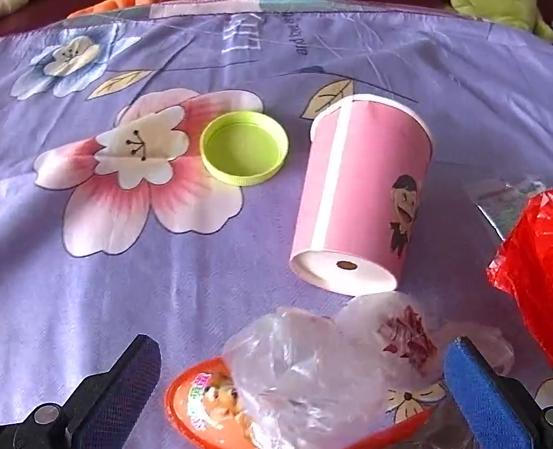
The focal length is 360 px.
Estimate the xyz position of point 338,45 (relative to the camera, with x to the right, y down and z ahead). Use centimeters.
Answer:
(6.0, -18.2, 32.9)

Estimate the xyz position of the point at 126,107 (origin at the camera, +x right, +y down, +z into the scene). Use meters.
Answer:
(-0.121, -0.094, 0.262)

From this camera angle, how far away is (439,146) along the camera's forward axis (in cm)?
26.2

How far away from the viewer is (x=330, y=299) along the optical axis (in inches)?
7.40

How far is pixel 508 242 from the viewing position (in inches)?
6.31

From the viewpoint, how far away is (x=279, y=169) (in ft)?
0.77

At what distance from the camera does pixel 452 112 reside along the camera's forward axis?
0.942 feet

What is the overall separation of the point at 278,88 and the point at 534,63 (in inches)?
14.42

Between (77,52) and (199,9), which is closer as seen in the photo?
(77,52)

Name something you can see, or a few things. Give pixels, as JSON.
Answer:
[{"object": "clear bag", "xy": [311, 384]}]

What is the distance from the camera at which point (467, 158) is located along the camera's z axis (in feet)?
0.85

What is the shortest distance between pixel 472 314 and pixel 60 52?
446 mm

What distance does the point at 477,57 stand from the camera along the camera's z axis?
355 millimetres

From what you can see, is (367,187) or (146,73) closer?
(367,187)

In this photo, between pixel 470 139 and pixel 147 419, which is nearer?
pixel 147 419

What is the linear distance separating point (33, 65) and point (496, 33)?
1.859 ft

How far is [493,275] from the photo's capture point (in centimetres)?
15.9

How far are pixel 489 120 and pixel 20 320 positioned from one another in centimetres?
40.0
